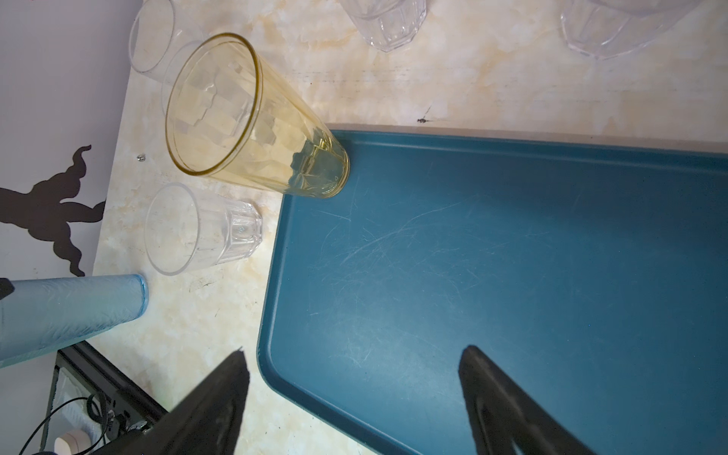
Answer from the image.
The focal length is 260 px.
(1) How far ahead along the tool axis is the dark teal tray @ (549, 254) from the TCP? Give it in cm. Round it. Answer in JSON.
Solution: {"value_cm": 11}
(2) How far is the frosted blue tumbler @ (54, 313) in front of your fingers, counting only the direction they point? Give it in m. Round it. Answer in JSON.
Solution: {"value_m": 0.16}
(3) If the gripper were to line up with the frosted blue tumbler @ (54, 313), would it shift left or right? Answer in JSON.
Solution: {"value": "left"}
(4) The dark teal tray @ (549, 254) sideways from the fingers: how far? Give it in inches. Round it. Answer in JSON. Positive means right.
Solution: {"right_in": 6}
